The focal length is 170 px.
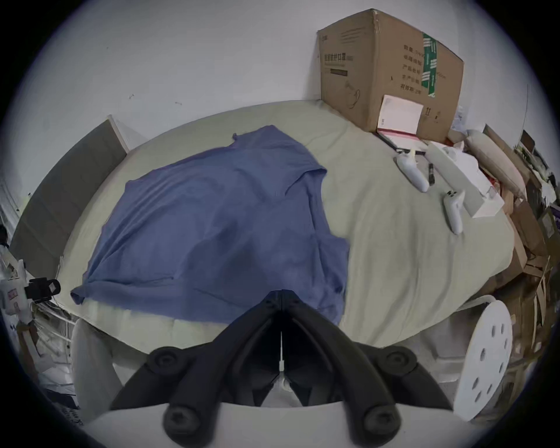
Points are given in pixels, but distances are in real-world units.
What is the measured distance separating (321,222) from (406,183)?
257 millimetres

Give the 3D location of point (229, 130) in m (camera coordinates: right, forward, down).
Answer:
(-0.207, 0.586, -0.381)

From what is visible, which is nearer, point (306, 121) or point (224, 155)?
point (224, 155)

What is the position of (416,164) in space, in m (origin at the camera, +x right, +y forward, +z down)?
(0.405, 0.359, -0.178)

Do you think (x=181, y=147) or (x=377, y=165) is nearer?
(x=377, y=165)

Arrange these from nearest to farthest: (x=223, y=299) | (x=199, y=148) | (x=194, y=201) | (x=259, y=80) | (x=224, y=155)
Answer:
(x=223, y=299)
(x=194, y=201)
(x=224, y=155)
(x=199, y=148)
(x=259, y=80)

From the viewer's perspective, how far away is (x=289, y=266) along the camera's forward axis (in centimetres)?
22.3

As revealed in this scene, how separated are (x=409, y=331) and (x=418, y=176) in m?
0.345

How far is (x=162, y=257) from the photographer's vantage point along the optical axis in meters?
0.255

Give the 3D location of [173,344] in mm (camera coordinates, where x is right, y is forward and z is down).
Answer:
(-153, 164, 172)

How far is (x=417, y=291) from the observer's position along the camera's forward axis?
0.580 feet

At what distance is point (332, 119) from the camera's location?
1.882 feet

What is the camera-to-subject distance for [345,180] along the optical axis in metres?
0.328

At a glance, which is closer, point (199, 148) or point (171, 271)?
point (171, 271)

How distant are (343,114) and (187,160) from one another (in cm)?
68.8

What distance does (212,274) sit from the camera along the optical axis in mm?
228

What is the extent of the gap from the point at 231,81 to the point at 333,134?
0.772 metres

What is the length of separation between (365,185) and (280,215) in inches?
7.72

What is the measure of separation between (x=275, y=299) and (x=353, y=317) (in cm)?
14.6

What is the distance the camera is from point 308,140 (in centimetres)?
45.3

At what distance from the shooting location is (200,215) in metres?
0.301

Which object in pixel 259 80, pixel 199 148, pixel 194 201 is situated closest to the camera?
pixel 194 201

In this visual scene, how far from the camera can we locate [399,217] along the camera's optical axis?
0.259 meters
